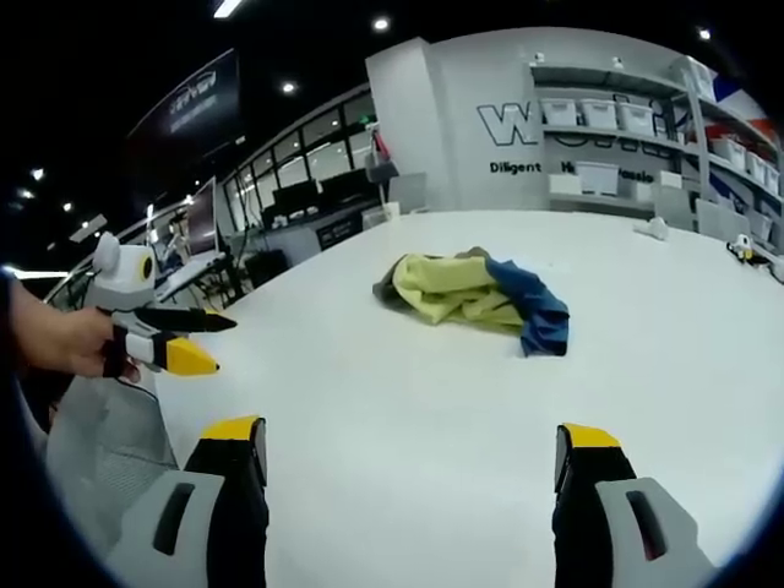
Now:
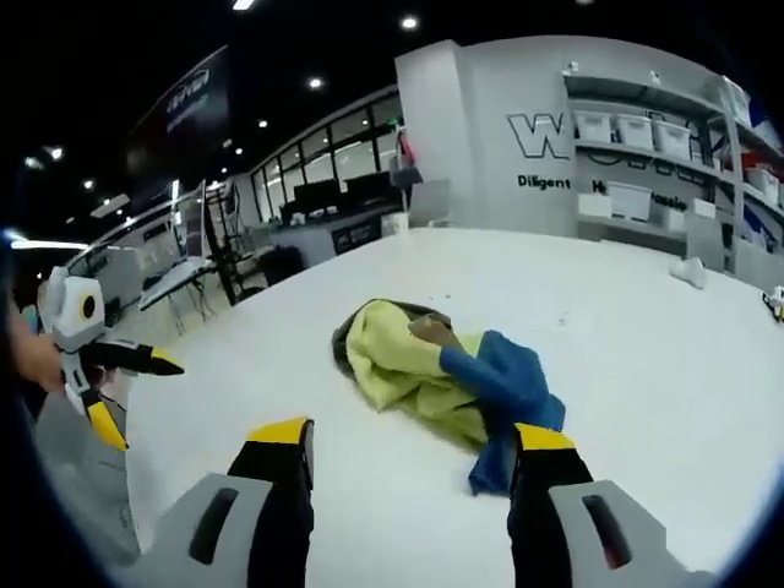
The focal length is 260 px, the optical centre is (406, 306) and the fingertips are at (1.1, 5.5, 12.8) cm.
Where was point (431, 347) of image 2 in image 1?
[477, 259]
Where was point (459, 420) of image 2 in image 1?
[498, 318]
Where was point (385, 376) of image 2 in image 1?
[432, 302]
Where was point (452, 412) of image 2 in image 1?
[492, 311]
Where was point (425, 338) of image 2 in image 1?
[470, 257]
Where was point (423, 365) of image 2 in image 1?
[470, 278]
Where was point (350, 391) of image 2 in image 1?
[405, 318]
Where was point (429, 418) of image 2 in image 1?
[476, 319]
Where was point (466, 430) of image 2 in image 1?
[505, 322]
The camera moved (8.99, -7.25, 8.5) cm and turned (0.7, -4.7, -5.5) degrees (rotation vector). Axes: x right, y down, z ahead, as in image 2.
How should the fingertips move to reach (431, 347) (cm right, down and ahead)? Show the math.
Same point in image 1: (477, 259)
Lens distortion: small
With the camera's turn undone = (477, 259) rotated by (-0.7, 4.7, 5.5) degrees = (504, 269)
Parallax in y = 269 - 347 = -78 px
Pixels from centre = 269 - 306 = -37 px
Depth = (focal length · move down - pixels from centre · move ahead) / parallax = (260 · (-7.25) - (-37) · 8.5) / (-78) = (-1885 - (-314.5)) / (-78) = -1570.5 / (-78) = 20.1 cm
Right of the camera = (x - centre x) · depth / focal length = (431 - 406) · 20.1 / 260 = 1.9 cm
Down from the camera = (y - centre y) · depth / focal length = (347 - 306) · 20.1 / 260 = 3.2 cm
From the fingertips = (right, down, depth) - fingertips = (1.9, 3.2, 20.1) - (1.1, 5.5, 12.8) = (0.8, -2.3, 7.3) cm
Is that point where the fingertips would close? no
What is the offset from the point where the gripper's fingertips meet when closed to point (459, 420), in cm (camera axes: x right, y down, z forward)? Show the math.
Same point in image 1: (498, 318)
Lens distortion: too large to triangulate
Depth by eye ≈ 20.9 cm
Right of the camera ≈ 4.7 cm
Down from the camera ≈ 10.0 cm
From the fingertips = (right, down, depth) - fingertips = (4.7, 10.0, 20.9) - (1.1, 5.5, 12.8) = (3.6, 4.5, 8.1) cm
Is that point where the fingertips would close? no
